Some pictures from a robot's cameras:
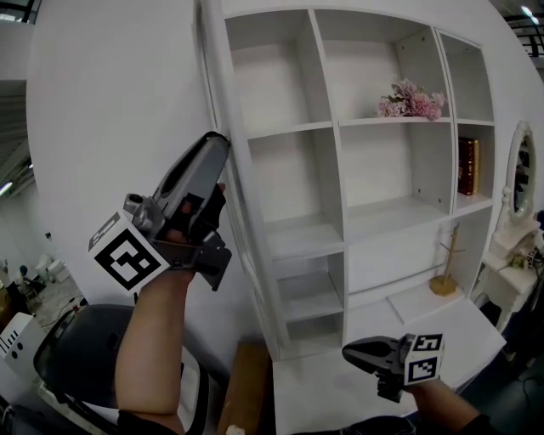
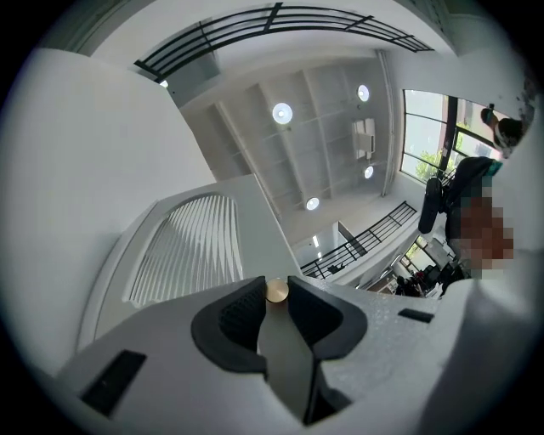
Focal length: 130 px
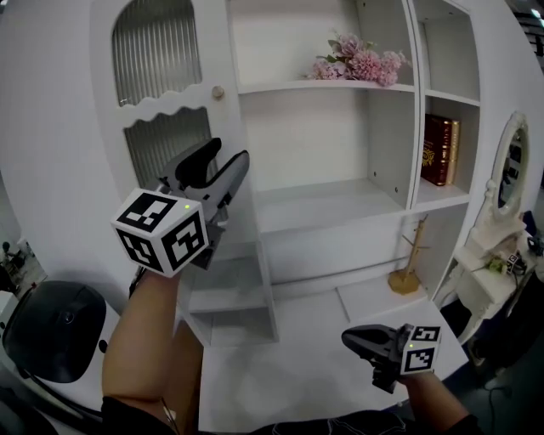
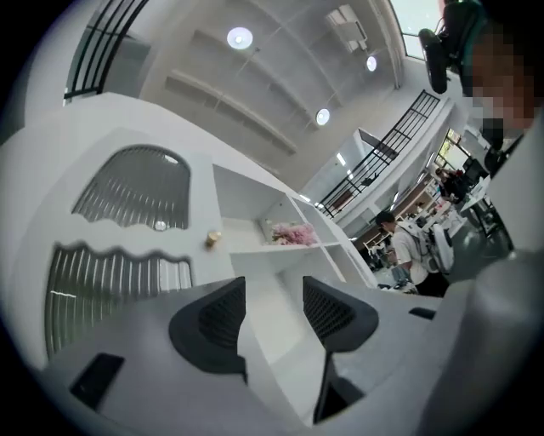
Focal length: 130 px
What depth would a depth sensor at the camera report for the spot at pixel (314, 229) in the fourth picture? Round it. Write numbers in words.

Seventy-nine centimetres.

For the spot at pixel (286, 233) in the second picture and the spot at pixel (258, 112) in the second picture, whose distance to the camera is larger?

The spot at pixel (286, 233) in the second picture.

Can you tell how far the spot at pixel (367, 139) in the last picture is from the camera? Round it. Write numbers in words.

Three hundred eighty-nine centimetres.

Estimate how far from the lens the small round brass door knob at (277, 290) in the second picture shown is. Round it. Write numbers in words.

Eleven centimetres.

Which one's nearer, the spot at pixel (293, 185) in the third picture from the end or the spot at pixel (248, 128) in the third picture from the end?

The spot at pixel (248, 128) in the third picture from the end.

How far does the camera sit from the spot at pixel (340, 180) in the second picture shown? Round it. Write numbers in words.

Five hundred seventeen centimetres.

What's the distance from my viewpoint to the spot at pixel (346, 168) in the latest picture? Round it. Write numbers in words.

Five hundred twenty-three centimetres.

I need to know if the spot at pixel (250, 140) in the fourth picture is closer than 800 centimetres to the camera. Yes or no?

Yes.

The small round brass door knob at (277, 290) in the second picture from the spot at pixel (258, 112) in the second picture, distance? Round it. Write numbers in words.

Four hundred forty-eight centimetres.

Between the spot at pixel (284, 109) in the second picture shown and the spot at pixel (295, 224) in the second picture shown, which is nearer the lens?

The spot at pixel (284, 109) in the second picture shown.

